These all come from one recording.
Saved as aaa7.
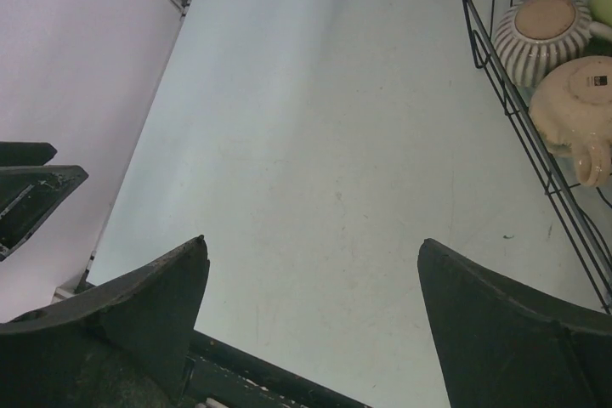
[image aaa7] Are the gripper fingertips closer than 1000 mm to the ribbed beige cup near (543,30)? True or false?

True.

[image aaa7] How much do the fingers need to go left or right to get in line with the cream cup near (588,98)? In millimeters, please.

Best guess: 271 mm to the right.

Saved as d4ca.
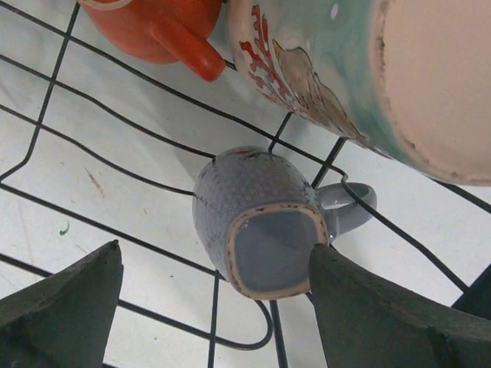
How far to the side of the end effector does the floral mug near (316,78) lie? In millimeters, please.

About 28 mm to the right, I think.

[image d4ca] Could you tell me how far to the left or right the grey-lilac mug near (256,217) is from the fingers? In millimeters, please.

Close to 17 mm to the right.

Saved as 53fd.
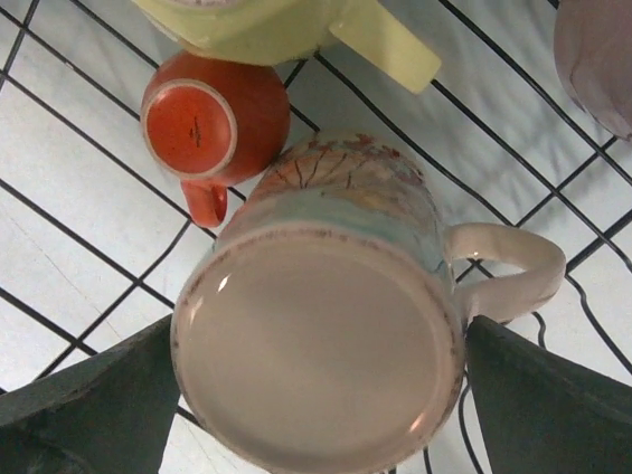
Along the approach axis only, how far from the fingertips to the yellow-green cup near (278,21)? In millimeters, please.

Roughly 52 mm ahead of the tips.

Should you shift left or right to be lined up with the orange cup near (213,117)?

Should be left.

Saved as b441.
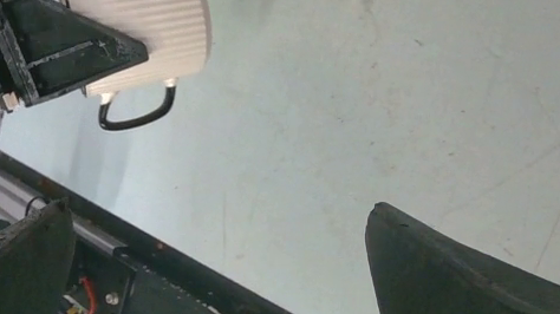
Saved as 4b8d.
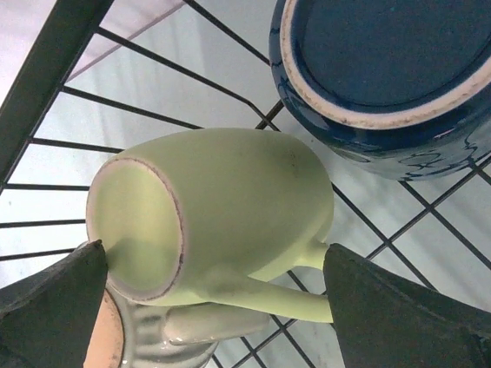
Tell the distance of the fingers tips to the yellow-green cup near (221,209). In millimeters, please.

The yellow-green cup near (221,209) is 25 mm away.

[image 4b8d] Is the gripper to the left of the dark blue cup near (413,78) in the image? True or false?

True.

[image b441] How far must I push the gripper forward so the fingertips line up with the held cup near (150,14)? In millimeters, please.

Estimated 208 mm.

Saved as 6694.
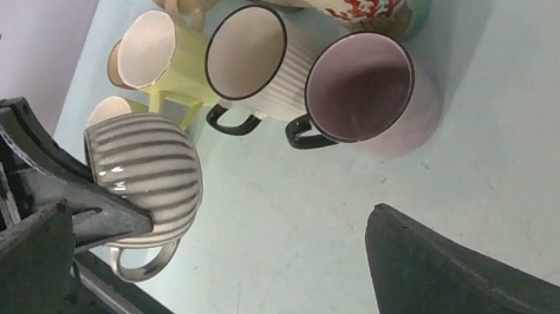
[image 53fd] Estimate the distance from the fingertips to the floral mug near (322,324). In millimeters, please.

34 mm in a straight line.

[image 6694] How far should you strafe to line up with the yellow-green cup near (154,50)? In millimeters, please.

It's 69 mm to the left.

